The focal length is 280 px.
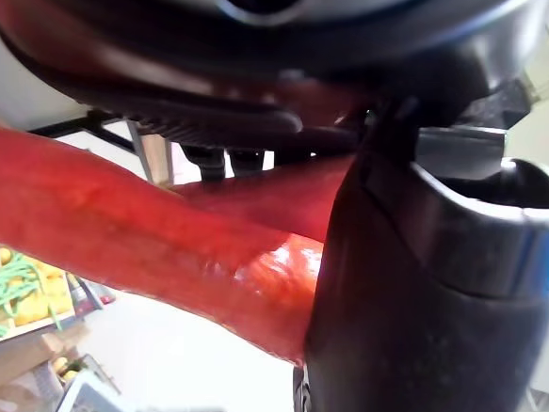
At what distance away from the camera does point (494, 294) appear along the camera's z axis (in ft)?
0.140

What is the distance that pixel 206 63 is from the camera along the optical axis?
5.7cm

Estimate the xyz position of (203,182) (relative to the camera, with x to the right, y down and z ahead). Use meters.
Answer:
(-0.026, -0.009, 0.108)

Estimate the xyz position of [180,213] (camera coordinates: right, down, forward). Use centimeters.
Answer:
(-3.1, 0.2, 9.4)

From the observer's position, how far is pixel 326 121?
6.7 centimetres

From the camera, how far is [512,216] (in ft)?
0.127

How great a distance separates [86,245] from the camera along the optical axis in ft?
0.299

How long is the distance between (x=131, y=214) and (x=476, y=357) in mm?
93

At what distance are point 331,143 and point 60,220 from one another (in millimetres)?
86

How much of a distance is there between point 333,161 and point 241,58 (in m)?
0.041

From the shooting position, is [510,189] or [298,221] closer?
[510,189]

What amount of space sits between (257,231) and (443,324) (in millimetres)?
62

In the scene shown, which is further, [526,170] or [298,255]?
[298,255]

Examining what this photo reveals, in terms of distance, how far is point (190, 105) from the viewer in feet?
0.209

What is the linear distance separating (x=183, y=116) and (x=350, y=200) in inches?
1.70

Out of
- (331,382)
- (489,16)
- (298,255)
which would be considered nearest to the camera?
(489,16)

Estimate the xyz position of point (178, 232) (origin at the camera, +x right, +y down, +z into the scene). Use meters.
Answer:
(-0.030, 0.009, 0.091)

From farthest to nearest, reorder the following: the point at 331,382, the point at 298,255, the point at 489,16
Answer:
the point at 298,255 > the point at 331,382 > the point at 489,16

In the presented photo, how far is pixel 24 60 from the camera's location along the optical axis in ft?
0.194

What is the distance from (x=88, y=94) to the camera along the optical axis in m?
0.064

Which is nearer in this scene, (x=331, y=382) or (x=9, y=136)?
(x=331, y=382)

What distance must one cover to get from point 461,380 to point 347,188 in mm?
43

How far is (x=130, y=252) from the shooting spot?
0.089 m
